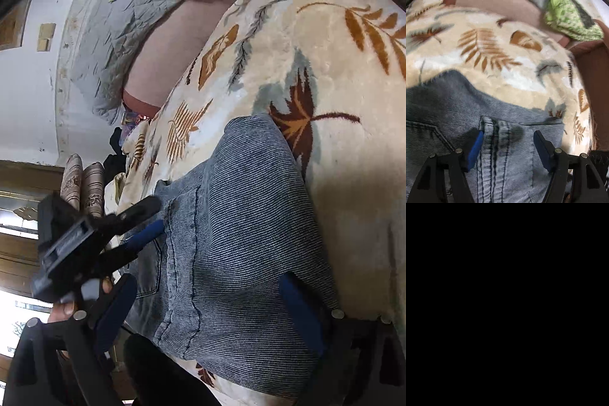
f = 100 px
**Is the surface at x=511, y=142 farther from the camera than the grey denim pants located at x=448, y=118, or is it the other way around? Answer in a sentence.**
The surface at x=511, y=142 is deeper.

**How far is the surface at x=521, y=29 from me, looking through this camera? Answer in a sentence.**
The camera is 30 cm from the surface at x=521, y=29.

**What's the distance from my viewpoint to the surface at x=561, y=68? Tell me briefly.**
About 33 cm.

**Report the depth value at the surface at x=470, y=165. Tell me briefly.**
Maybe 6 cm.

